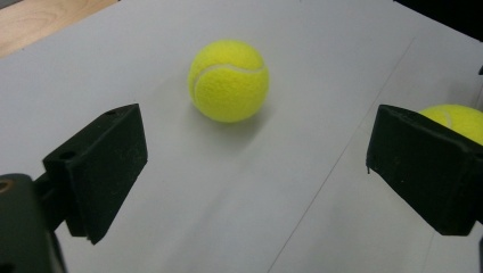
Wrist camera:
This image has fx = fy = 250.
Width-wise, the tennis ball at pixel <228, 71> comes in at 61 millimeters.
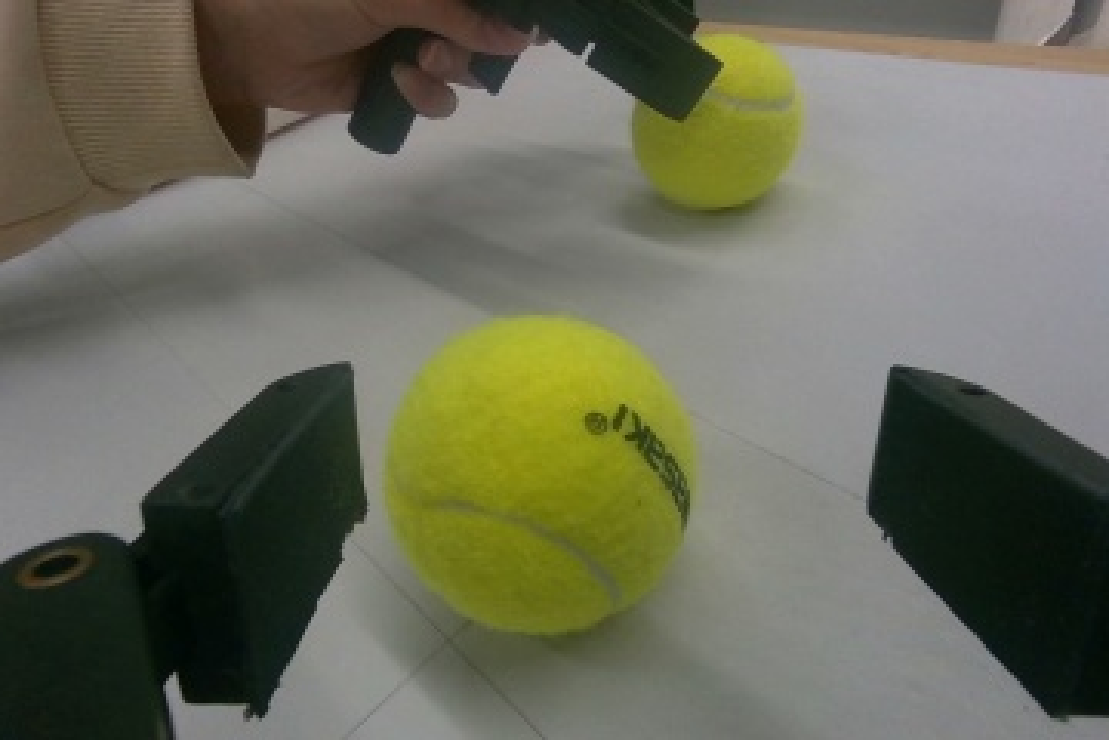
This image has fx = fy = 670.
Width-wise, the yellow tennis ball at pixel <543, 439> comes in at 59 millimeters.
